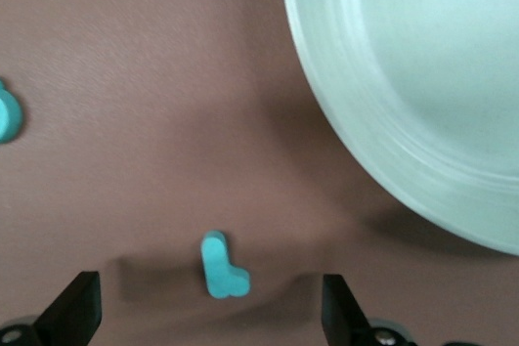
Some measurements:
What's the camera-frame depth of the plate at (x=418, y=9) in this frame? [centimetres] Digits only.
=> 13.4
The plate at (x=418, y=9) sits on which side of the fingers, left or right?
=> right
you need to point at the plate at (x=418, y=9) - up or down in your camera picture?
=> up
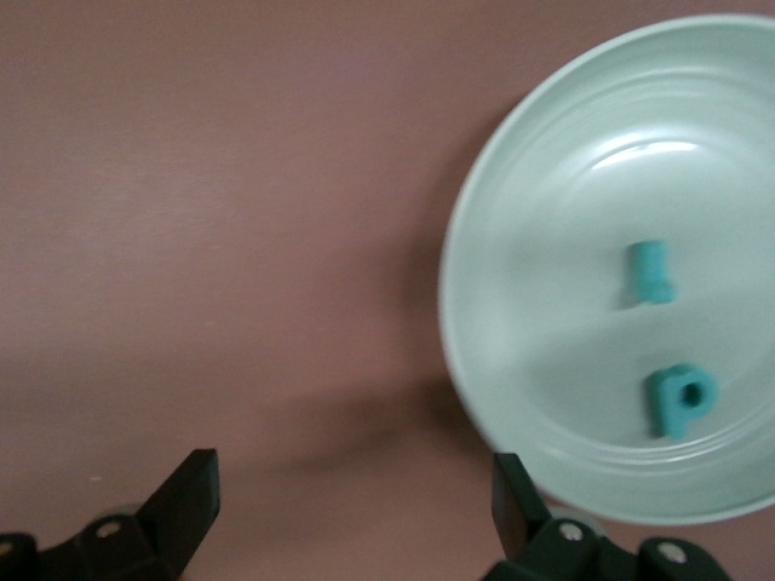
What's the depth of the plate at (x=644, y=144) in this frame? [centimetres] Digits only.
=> 19.4
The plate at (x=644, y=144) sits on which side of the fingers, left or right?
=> right
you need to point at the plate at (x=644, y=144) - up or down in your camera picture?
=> up
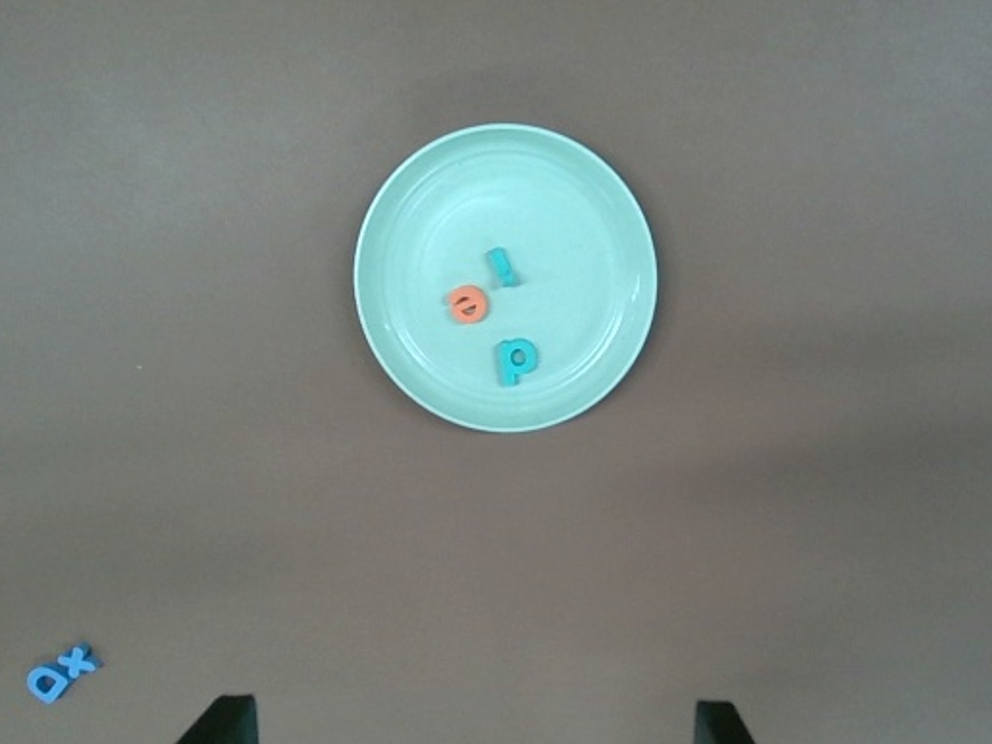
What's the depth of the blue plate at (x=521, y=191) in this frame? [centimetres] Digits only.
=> 49.1
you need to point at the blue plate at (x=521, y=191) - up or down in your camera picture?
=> up
